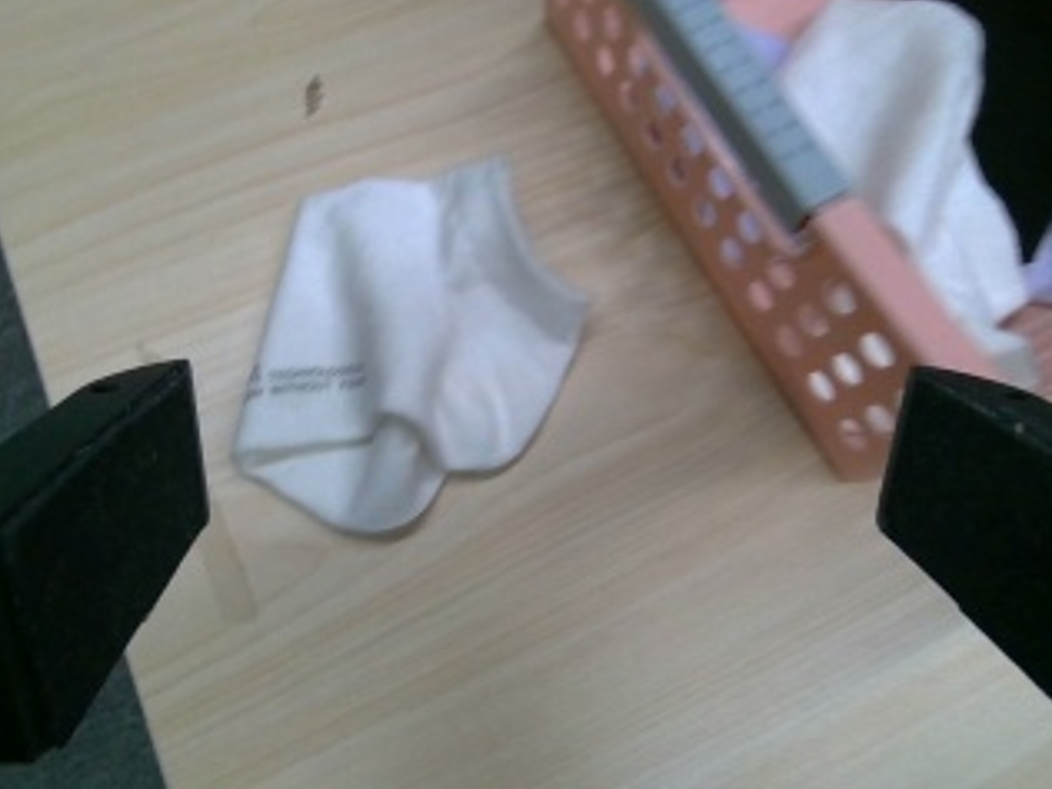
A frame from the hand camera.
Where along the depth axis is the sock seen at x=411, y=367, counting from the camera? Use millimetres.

It's about 219 millimetres away.

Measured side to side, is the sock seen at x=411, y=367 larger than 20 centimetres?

No.

